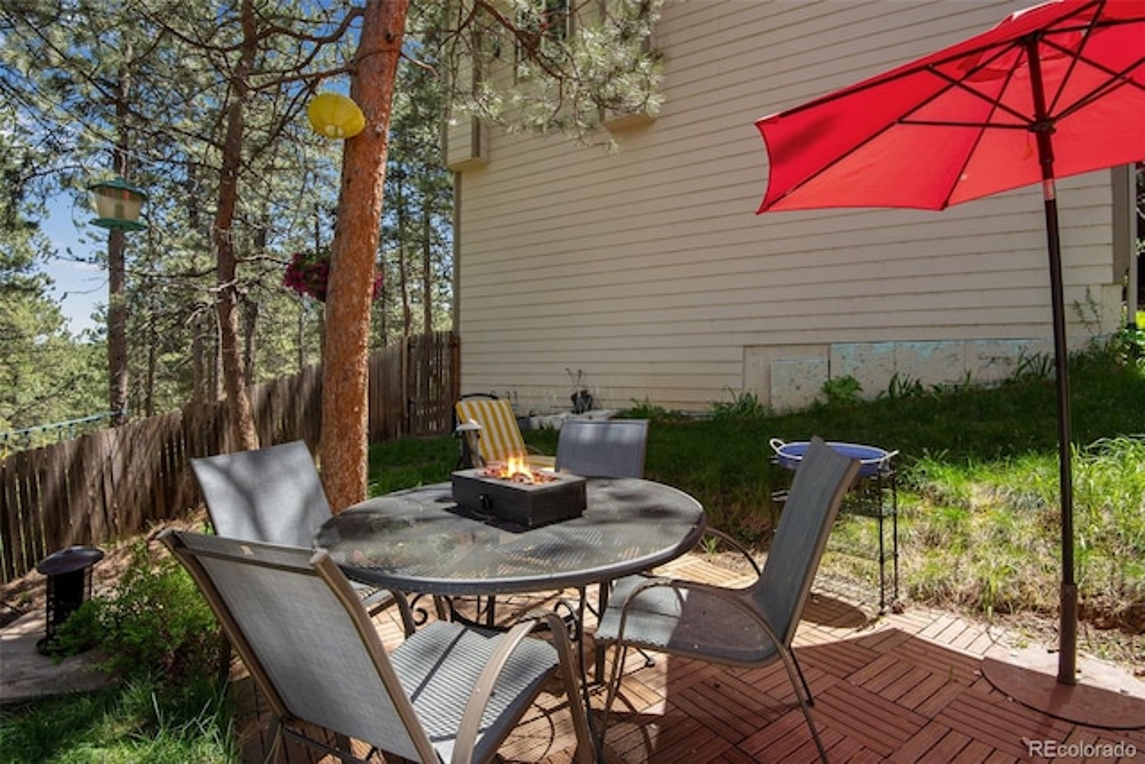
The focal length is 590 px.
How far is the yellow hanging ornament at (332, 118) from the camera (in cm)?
306.4
